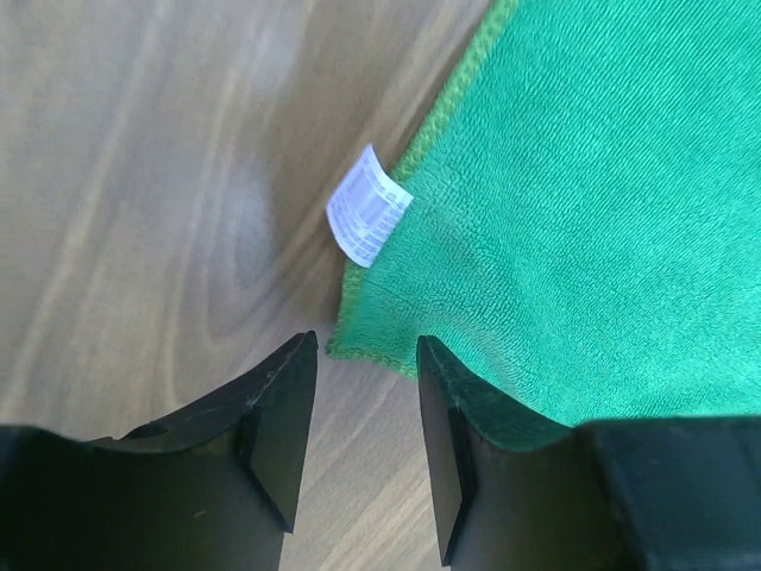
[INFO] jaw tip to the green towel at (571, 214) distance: 75 mm
